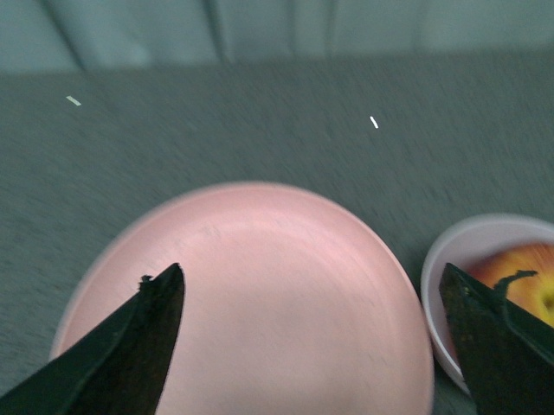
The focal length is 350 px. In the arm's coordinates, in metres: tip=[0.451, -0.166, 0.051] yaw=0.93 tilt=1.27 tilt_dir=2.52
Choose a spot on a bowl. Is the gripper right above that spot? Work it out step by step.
Bowl: at (476, 238)
Spot straight below the gripper: (305, 404)
Offset right in the image ≈ 0.119 m
Offset up in the image ≈ 0.090 m
Image right, in the arm's axes = (cos(yaw), sin(yaw)) = (cos(0.93), sin(0.93)) = (0.598, 0.802)
Image up, in the arm's axes = (-sin(yaw), cos(yaw)) = (-0.802, 0.598)
Move = offset right × image right + offset up × image up = 0.119 × (0.598, 0.802) + 0.090 × (-0.802, 0.598) = (-0.001, 0.149) m
New position = tip + move = (0.451, -0.166) + (-0.001, 0.149) = (0.450, -0.017) m
Distance to move = √((-0.001)² + 0.149²) = 0.149 m
Lined up (within 0.02 m)? 0.149 ≥ 0.02, so no
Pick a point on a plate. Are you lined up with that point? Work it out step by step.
Plate: at (303, 323)
Spot straight below the gripper: (305, 404)
Offset right in the image ≈ 0.001 m
Offset up in the image ≈ 0.049 m
Image right, in the arm's axes = (cos(yaw), sin(yaw)) = (cos(0.93), sin(0.93)) = (0.598, 0.802)
Image up, in the arm's axes = (-sin(yaw), cos(yaw)) = (-0.802, 0.598)
Move = offset right × image right + offset up × image up = 0.001 × (0.598, 0.802) + 0.049 × (-0.802, 0.598) = (-0.039, 0.030) m
New position = tip + move = (0.451, -0.166) + (-0.039, 0.030) = (0.412, -0.136) m
Distance to move = √((-0.039)² + 0.030²) = 0.049 m
Lined up (within 0.02 m)? 0.049 ≥ 0.02, so no
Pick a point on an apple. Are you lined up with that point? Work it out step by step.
Apple: at (531, 293)
Spot straight below the gripper: (305, 404)
Offset right in the image ≈ 0.117 m
Offset up in the image ≈ 0.034 m
Image right, in the arm's axes = (cos(yaw), sin(yaw)) = (cos(0.93), sin(0.93)) = (0.598, 0.802)
Image up, in the arm's axes = (-sin(yaw), cos(yaw)) = (-0.802, 0.598)
Move = offset right × image right + offset up × image up = 0.117 × (0.598, 0.802) + 0.034 × (-0.802, 0.598) = (0.043, 0.114) m
New position = tip + move = (0.451, -0.166) + (0.043, 0.114) = (0.494, -0.052) m
Distance to move = √(0.043² + 0.114²) = 0.122 m
Lined up (within 0.02 m)? 0.122 ≥ 0.02, so no
